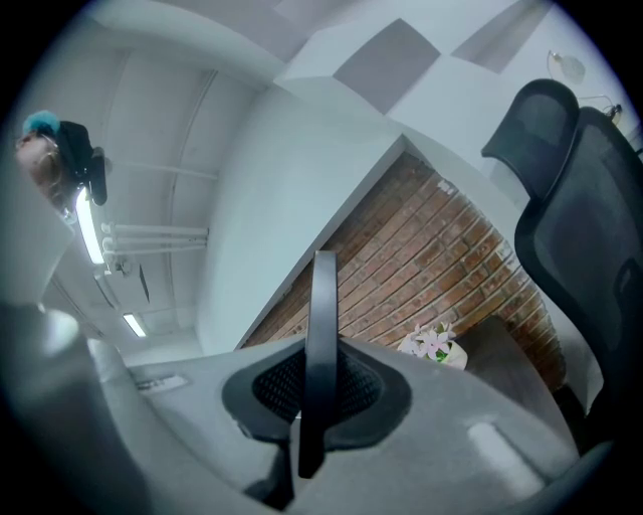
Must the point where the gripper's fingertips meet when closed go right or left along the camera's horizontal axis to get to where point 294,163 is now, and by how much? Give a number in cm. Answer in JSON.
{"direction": "left", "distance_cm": 13.6}

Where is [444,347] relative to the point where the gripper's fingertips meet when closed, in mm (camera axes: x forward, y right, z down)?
(187, 319, 176)

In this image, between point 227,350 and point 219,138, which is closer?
point 219,138

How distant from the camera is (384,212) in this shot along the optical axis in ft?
1.95

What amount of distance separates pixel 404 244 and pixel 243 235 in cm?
102.3

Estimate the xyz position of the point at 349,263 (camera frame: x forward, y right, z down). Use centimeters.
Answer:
(70.3, 12.3, 2.3)

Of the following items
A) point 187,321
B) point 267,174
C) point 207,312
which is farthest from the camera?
point 187,321

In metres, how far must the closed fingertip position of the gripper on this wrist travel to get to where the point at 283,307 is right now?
0.98

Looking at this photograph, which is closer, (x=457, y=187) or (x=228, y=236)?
(x=457, y=187)

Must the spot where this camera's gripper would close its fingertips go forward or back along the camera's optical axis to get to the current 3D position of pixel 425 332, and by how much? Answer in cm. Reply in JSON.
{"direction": "forward", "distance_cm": 26.3}

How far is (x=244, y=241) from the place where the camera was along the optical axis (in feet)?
3.34

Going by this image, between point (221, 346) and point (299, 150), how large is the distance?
241.0 centimetres

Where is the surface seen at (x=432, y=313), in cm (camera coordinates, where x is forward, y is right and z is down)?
(49.4, 42.5, 21.3)

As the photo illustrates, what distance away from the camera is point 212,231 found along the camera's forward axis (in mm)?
1524

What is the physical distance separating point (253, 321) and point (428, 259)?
3.730 ft

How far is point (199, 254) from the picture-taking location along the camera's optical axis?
2013mm

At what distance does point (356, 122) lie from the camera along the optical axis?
0.49 metres

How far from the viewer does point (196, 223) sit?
5.714 feet

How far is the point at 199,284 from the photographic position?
214.7 cm

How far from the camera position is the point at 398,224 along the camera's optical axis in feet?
1.85

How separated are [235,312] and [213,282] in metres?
0.66

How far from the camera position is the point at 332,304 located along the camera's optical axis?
0.10 meters

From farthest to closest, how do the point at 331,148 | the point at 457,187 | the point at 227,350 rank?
the point at 227,350 > the point at 331,148 > the point at 457,187

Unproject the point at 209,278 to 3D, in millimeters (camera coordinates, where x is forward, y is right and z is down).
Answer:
(1676, -1454, 255)

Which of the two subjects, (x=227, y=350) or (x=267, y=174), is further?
(x=227, y=350)

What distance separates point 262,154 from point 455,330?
141.0 centimetres

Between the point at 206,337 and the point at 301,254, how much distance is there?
3.14 meters
